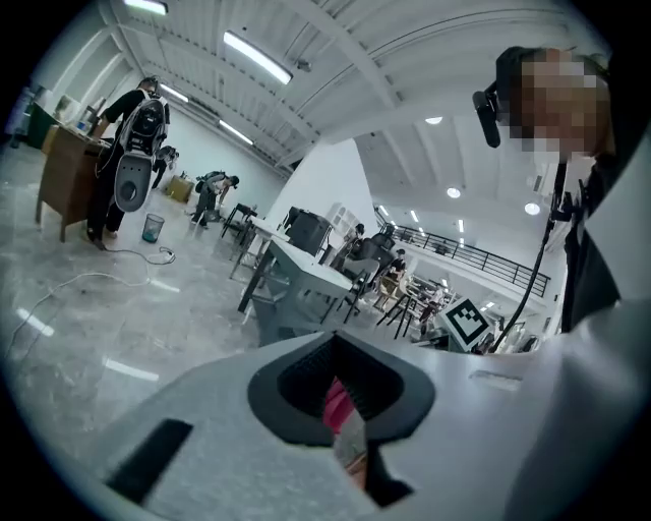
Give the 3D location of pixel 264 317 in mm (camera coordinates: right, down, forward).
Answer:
(-523, 511, 1133)

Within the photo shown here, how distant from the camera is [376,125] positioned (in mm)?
1588

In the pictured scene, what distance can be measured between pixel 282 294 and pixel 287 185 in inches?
77.63

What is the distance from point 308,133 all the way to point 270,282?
288.4cm

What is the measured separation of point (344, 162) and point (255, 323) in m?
3.868

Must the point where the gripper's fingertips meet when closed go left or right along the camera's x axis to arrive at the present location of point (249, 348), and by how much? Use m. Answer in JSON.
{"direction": "left", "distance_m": 0.587}

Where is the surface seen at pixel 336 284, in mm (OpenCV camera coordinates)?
(38, 175, 893)

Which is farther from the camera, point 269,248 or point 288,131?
point 288,131

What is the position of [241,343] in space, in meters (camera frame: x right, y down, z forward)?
(-0.637, 0.642, 0.930)

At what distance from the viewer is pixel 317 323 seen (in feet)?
3.135

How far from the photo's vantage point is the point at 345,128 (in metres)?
1.915

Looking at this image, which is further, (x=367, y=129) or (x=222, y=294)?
(x=367, y=129)

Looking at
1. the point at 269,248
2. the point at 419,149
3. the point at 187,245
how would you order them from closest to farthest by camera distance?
1. the point at 269,248
2. the point at 187,245
3. the point at 419,149

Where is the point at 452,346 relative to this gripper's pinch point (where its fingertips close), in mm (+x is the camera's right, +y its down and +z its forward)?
(151, 66, 41)

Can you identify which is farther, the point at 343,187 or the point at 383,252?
the point at 343,187

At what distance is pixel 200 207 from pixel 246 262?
171.1 centimetres

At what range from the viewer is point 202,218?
8.937ft

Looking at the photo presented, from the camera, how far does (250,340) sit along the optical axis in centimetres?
101.6

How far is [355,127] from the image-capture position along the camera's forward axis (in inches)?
70.74

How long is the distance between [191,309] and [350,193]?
13.401 ft

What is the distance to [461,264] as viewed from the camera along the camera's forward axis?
4.604 metres

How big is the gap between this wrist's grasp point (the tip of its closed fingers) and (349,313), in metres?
1.560

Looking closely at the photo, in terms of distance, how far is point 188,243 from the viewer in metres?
1.734

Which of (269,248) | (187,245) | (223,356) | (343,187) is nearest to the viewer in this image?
(223,356)

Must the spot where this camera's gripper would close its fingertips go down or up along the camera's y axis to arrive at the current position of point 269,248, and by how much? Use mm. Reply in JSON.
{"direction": "up", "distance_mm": 104}

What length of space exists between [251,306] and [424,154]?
7.137 meters

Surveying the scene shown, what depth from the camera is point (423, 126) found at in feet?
12.105
